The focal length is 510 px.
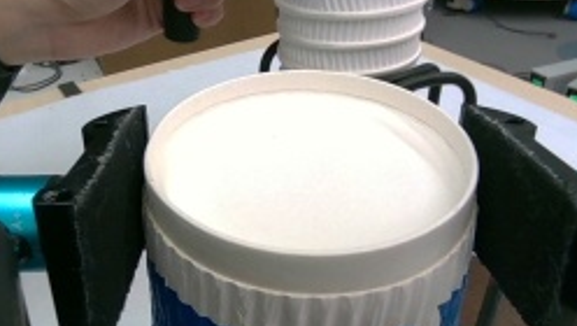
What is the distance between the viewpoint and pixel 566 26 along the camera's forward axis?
2.538 metres

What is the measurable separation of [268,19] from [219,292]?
83.23 inches

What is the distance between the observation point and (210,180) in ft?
0.287

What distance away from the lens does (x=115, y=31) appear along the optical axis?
0.296 m

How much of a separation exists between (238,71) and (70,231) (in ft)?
1.769

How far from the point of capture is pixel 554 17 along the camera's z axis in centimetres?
267.3

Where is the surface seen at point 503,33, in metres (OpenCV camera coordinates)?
(1.032, -0.621, 2.487)

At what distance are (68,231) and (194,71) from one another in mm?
550

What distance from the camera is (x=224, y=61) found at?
24.43 inches

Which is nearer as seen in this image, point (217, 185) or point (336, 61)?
point (217, 185)

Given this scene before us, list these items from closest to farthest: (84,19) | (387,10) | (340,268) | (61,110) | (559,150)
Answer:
1. (340,268)
2. (387,10)
3. (84,19)
4. (559,150)
5. (61,110)

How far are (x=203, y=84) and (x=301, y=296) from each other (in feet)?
1.683

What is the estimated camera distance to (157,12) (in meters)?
0.306

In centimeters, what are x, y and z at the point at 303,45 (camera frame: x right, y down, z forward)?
(0.7, -5.8, 25.3)

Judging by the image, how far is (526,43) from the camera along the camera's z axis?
2.378m

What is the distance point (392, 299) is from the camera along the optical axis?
7.5cm

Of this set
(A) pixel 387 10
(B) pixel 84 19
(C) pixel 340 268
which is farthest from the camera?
(B) pixel 84 19

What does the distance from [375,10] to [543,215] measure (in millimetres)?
176

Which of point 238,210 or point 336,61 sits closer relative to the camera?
point 238,210

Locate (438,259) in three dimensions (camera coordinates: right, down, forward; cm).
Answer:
(2.3, 1.5, 8.0)

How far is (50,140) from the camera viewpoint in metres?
0.470

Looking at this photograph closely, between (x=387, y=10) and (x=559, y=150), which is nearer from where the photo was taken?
(x=387, y=10)

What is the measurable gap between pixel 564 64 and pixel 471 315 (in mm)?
1795
